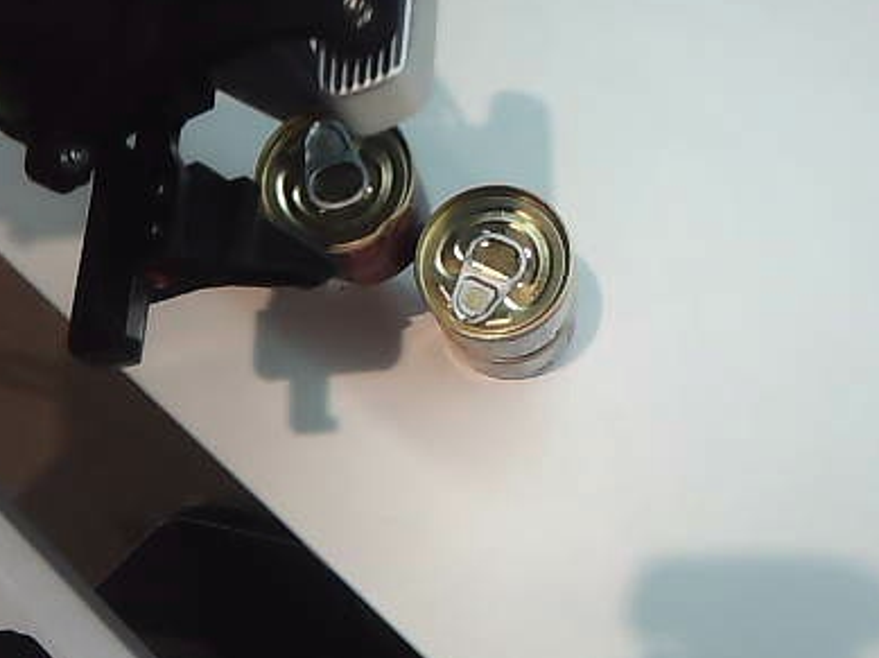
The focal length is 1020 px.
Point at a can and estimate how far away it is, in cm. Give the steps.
Pixel: (493, 256)
Endpoints: (416, 281), (572, 281)
Span in pixels = 572 − 416 = 156 px
True span ≈ 5.3 cm
Depth = focal length × true span ÷ span in pixels = 1020 × 5.3 ÷ 156 = 34.7 cm
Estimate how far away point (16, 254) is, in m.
0.442
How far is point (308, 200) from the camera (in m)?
0.339
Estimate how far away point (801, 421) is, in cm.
40.1
